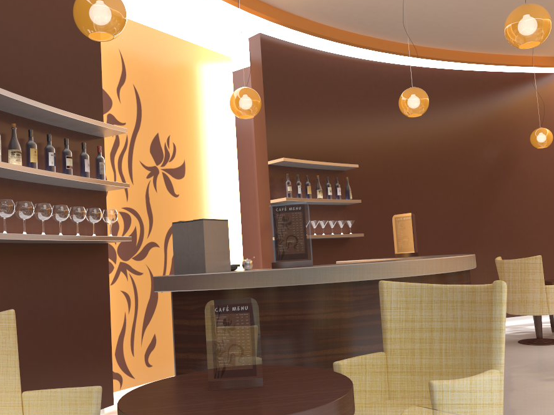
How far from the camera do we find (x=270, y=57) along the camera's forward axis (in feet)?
21.5

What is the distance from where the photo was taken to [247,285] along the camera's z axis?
323 centimetres

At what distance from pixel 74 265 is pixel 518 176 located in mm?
6710

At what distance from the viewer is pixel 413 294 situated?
270cm

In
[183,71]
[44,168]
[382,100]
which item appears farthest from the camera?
[382,100]

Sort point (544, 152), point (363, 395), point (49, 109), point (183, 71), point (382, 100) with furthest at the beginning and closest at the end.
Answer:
point (544, 152) → point (382, 100) → point (183, 71) → point (49, 109) → point (363, 395)

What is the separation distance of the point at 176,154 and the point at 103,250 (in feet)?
6.75

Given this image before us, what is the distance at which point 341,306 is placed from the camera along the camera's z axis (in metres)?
3.25

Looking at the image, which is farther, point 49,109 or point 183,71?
point 183,71

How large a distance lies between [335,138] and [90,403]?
17.5ft

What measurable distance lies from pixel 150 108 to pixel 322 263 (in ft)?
8.86

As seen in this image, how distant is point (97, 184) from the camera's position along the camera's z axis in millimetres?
4126

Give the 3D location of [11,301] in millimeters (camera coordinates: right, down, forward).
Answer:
(-1709, 607, 3583)

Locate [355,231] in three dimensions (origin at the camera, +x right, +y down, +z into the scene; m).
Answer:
(1.01, 0.31, 7.12)

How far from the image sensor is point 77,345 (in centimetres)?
410

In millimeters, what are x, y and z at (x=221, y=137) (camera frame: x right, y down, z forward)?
(-688, -866, 6869)

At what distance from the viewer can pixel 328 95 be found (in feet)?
23.4

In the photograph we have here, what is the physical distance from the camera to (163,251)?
234 inches

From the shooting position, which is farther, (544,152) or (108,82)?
(544,152)

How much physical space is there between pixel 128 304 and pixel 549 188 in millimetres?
6499

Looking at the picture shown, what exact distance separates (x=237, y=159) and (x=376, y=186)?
190cm

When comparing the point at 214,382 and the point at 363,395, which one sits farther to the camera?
the point at 363,395

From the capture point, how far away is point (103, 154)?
455 cm
